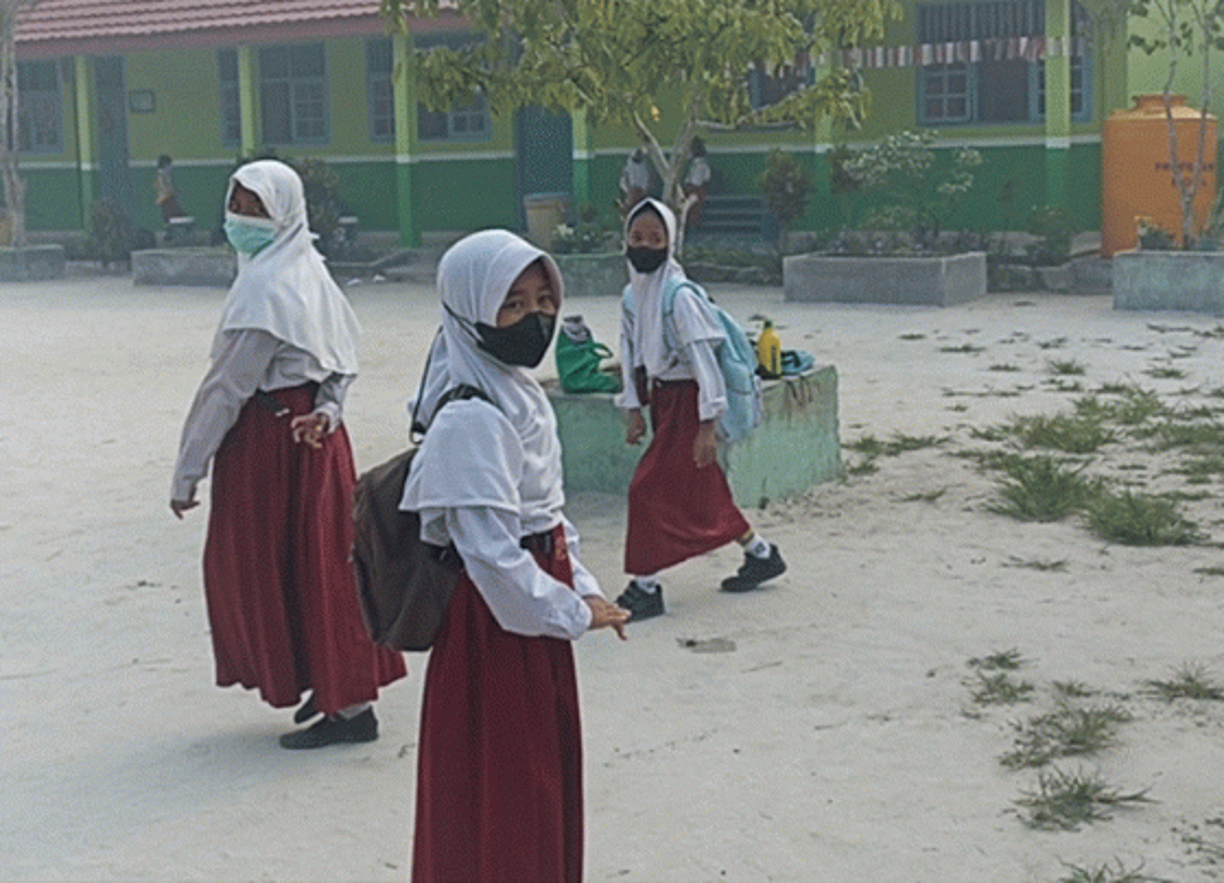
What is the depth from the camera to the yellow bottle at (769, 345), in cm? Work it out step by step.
Edge pixels: (768, 318), (769, 378)
Actual size across the line of sight ≈ 27.4 cm
Size in the image = √((769 − 768)² + (378 − 318)²) = 60 px
Focal length ≈ 1950 px
Distance = focal length × actual size ÷ size in the image = 1950 × 27.4 ÷ 60 = 890.5 cm
